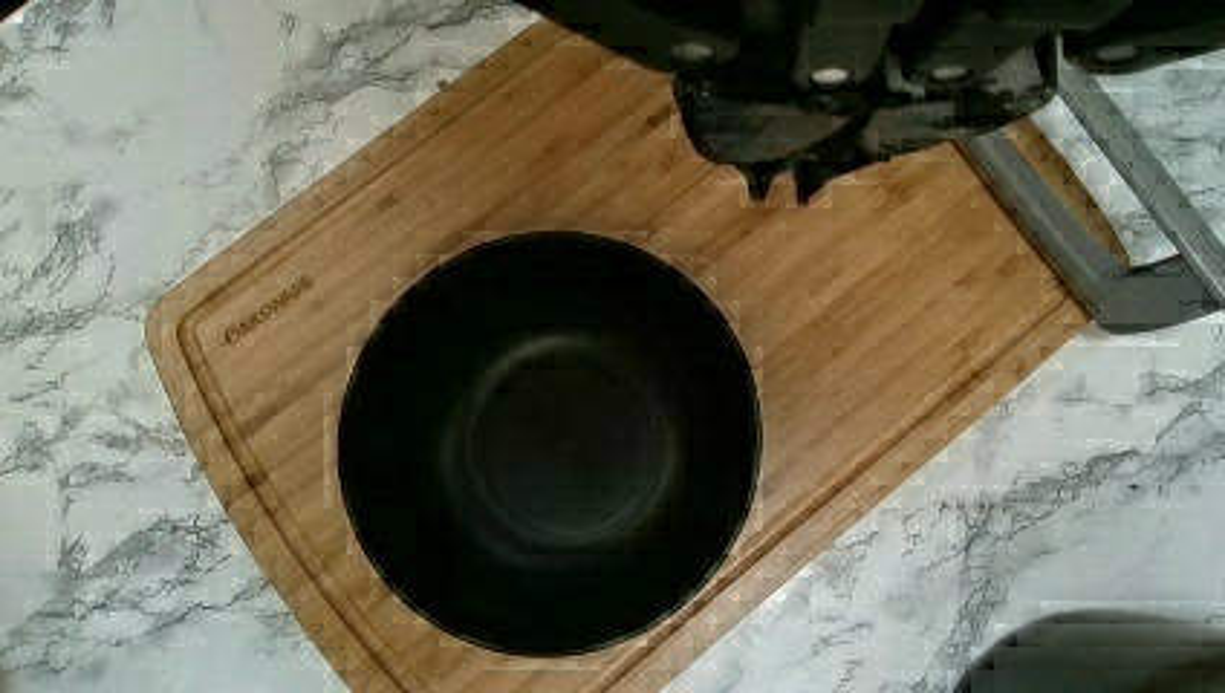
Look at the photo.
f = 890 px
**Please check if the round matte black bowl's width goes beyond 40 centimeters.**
no

